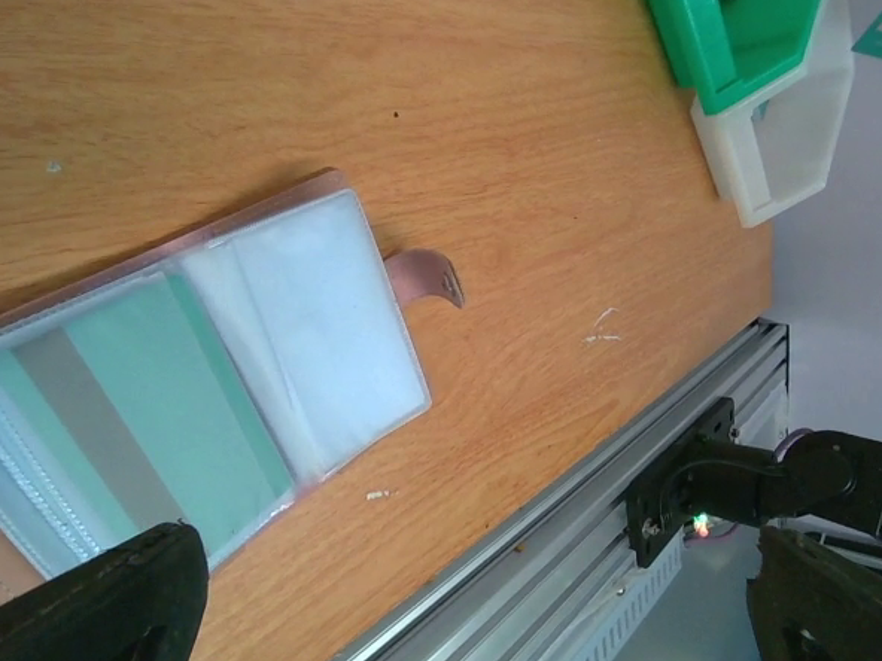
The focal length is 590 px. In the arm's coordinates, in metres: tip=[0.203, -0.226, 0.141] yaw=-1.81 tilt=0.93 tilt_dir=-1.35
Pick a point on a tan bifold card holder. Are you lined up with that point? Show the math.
Tan bifold card holder: pixel (194, 384)
Going straight down, the gripper lands at: (167, 439)
Offset right in the image ≈ 0.009 m
Offset up in the image ≈ 0.015 m
Image right, in the arm's axes = (cos(yaw), sin(yaw)) = (cos(-1.81), sin(-1.81)) = (-0.237, -0.972)
Image up, in the arm's axes = (-sin(yaw), cos(yaw)) = (0.972, -0.237)
Move = offset right × image right + offset up × image up = 0.009 × (-0.237, -0.972) + 0.015 × (0.972, -0.237) = (0.012, -0.012) m
New position = tip + move = (0.203, -0.226) + (0.012, -0.012) = (0.215, -0.238) m
Distance to move = √(0.012² + (-0.012)²) = 0.017 m
Lined up (within 0.02 m)? 0.017 < 0.02, so yes
